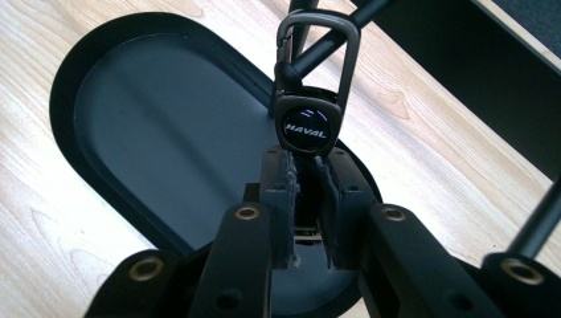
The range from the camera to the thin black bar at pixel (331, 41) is 9cm.
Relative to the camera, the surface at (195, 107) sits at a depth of 25cm.
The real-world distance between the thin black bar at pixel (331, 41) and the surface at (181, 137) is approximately 19cm.
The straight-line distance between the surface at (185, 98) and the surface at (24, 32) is 15cm.
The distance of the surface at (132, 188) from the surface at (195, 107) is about 9cm.
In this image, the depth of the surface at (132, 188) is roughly 24cm.
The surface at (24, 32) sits 25cm from the camera.
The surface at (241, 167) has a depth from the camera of 25cm.
